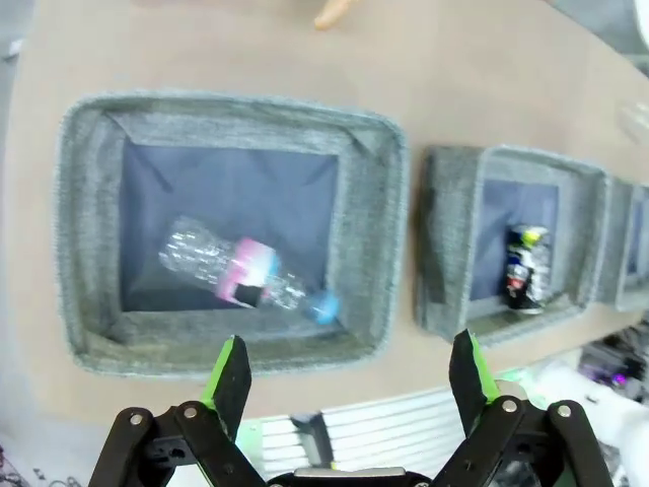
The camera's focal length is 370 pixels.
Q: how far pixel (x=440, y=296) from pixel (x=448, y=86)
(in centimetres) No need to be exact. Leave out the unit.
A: 24
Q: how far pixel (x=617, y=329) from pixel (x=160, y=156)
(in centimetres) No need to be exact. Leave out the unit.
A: 91
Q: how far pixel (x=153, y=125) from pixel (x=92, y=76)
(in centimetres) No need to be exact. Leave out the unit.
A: 9
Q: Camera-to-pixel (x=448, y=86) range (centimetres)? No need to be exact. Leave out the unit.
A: 39
